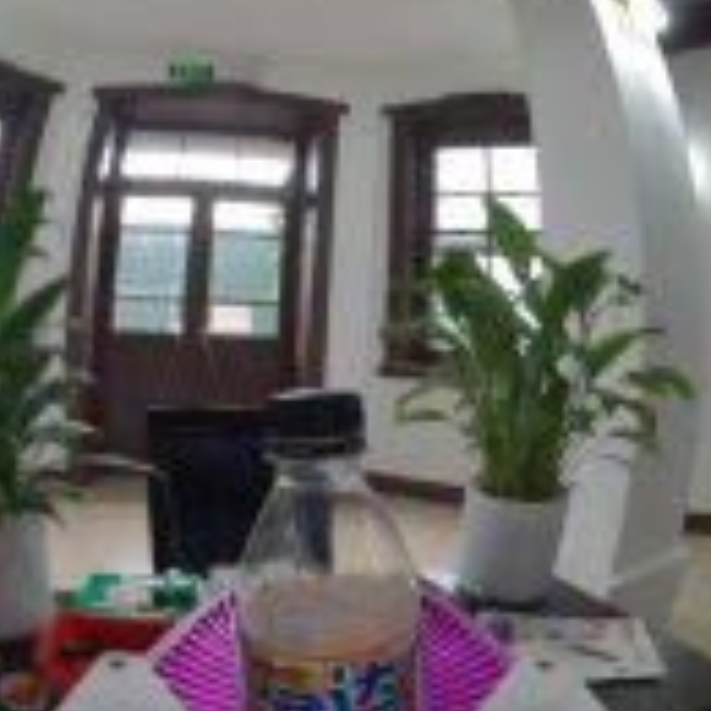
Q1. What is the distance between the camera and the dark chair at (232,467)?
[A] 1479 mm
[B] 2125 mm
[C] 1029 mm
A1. C

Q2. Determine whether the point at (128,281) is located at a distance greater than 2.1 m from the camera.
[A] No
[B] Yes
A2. B

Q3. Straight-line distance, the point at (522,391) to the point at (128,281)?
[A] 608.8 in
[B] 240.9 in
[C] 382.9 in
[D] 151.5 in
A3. D

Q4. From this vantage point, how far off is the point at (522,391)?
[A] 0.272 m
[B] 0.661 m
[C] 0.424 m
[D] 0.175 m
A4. B

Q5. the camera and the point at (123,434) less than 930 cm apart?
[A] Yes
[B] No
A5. A

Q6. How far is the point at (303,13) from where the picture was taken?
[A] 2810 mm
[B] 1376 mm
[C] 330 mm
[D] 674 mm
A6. A

